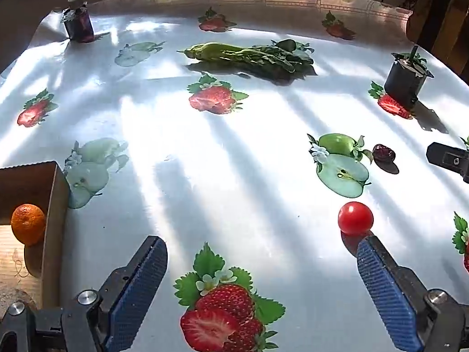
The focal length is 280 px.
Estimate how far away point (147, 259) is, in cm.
9.6
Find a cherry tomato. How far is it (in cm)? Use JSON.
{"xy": [355, 220], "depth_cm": 21.8}
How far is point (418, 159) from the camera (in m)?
0.309
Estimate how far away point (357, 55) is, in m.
0.488
